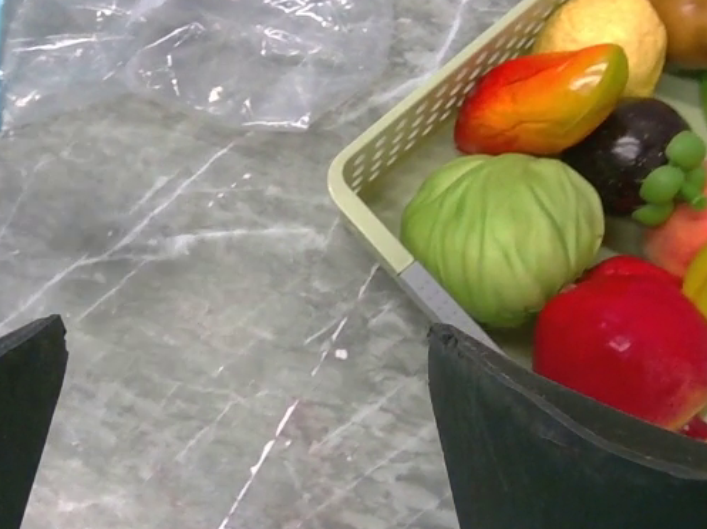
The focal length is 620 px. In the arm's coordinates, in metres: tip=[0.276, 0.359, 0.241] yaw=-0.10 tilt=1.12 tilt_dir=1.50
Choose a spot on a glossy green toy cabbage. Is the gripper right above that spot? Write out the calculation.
Glossy green toy cabbage: at (504, 225)
Going straight down, the gripper lands at: (288, 383)
Error right in the image ≈ 0.107 m
Error up in the image ≈ 0.067 m
Image right, in the arm's axes = (cos(yaw), sin(yaw)) = (cos(-0.10), sin(-0.10)) = (0.995, -0.100)
Image up, in the arm's axes = (-sin(yaw), cos(yaw)) = (0.100, 0.995)
Move = error right * image right + error up * image up = 0.107 * (0.995, -0.100) + 0.067 * (0.100, 0.995) = (0.113, 0.056) m
Goal = tip + move = (0.276, 0.359) + (0.113, 0.056) = (0.389, 0.415) m
Length of the move = sqrt(0.113^2 + 0.056^2) = 0.126 m
Lined up (within 0.02 m)? 0.126 >= 0.02, so no
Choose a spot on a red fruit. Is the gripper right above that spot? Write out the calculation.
Red fruit: at (625, 337)
Going straight down, the gripper lands at: (288, 383)
Error right in the image ≈ 0.145 m
Error up in the image ≈ 0.011 m
Image right, in the arm's axes = (cos(yaw), sin(yaw)) = (cos(-0.10), sin(-0.10)) = (0.995, -0.100)
Image up, in the arm's axes = (-sin(yaw), cos(yaw)) = (0.100, 0.995)
Move = error right * image right + error up * image up = 0.145 * (0.995, -0.100) + 0.011 * (0.100, 0.995) = (0.145, -0.004) m
Goal = tip + move = (0.276, 0.359) + (0.145, -0.004) = (0.421, 0.355) m
Length of the move = sqrt(0.145^2 + (-0.004)^2) = 0.145 m
Lined up (within 0.02 m)? 0.145 >= 0.02, so no
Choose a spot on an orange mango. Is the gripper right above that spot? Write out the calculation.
Orange mango: at (541, 100)
Going straight down, the gripper lands at: (288, 383)
Error right in the image ≈ 0.131 m
Error up in the image ≈ 0.131 m
Image right, in the arm's axes = (cos(yaw), sin(yaw)) = (cos(-0.10), sin(-0.10)) = (0.995, -0.100)
Image up, in the arm's axes = (-sin(yaw), cos(yaw)) = (0.100, 0.995)
Move = error right * image right + error up * image up = 0.131 * (0.995, -0.100) + 0.131 * (0.100, 0.995) = (0.143, 0.117) m
Goal = tip + move = (0.276, 0.359) + (0.143, 0.117) = (0.419, 0.476) m
Length of the move = sqrt(0.143^2 + 0.117^2) = 0.185 m
Lined up (within 0.02 m)? 0.185 >= 0.02, so no
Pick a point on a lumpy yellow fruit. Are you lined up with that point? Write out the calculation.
Lumpy yellow fruit: at (608, 14)
Going straight down, the gripper lands at: (288, 383)
Error right in the image ≈ 0.179 m
Error up in the image ≈ 0.190 m
Image right, in the arm's axes = (cos(yaw), sin(yaw)) = (cos(-0.10), sin(-0.10)) = (0.995, -0.100)
Image up, in the arm's axes = (-sin(yaw), cos(yaw)) = (0.100, 0.995)
Move = error right * image right + error up * image up = 0.179 * (0.995, -0.100) + 0.190 * (0.100, 0.995) = (0.197, 0.171) m
Goal = tip + move = (0.276, 0.359) + (0.197, 0.171) = (0.473, 0.530) m
Length of the move = sqrt(0.197^2 + 0.171^2) = 0.261 m
Lined up (within 0.02 m)? 0.261 >= 0.02, so no
